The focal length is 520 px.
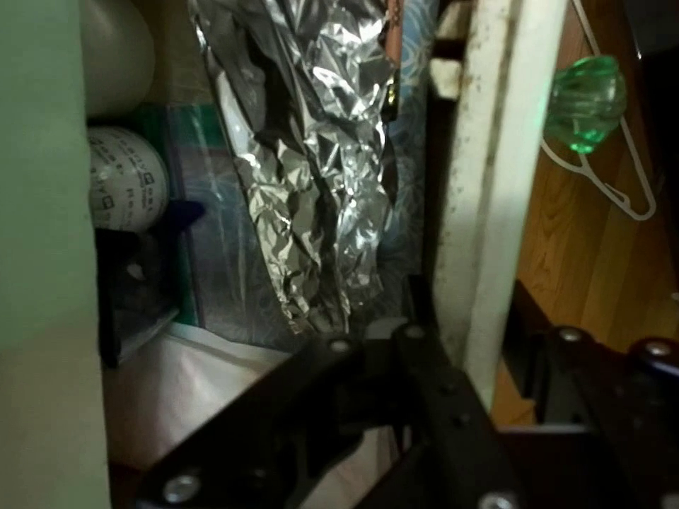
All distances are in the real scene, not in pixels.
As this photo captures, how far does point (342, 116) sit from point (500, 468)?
0.17 m

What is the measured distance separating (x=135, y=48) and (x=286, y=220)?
3.98 inches

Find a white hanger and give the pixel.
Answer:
[617,198]

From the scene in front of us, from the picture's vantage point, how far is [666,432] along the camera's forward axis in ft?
0.28

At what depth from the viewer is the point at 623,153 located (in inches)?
33.36

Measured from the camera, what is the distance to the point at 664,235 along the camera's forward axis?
2.872ft

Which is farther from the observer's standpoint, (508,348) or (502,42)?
(508,348)

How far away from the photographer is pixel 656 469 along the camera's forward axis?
0.241ft

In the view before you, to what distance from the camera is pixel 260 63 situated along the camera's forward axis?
0.22m

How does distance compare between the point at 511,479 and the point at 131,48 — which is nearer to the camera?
the point at 511,479

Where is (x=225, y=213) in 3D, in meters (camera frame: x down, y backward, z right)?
(-0.021, -0.266, -0.057)

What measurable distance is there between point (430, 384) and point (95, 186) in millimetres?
176

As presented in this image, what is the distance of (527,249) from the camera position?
920 mm

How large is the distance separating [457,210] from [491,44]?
0.04 m

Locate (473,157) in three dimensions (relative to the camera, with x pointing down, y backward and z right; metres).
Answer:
(-0.027, -0.140, 0.037)

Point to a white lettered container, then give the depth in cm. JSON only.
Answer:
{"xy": [125, 179], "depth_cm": 23.7}

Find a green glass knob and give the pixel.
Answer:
(585,106)

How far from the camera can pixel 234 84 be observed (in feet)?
0.73

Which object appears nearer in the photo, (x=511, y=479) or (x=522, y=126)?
(x=511, y=479)

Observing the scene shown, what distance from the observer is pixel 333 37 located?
0.20m
